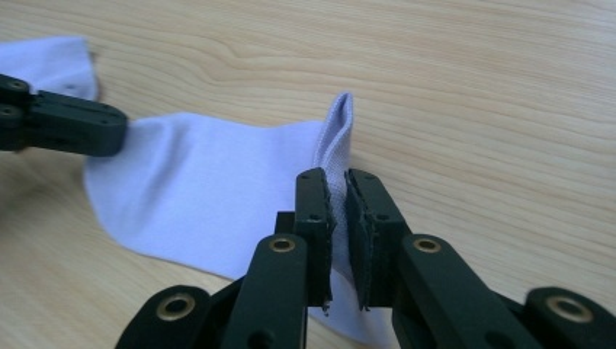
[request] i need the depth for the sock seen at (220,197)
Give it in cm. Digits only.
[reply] 15.9
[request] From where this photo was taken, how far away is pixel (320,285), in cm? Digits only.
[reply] 7.8
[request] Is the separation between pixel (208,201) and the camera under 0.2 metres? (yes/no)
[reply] yes
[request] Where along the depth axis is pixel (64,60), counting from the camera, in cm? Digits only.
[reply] 23.9
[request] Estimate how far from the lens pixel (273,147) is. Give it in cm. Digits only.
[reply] 16.9
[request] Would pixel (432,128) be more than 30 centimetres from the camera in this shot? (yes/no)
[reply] no
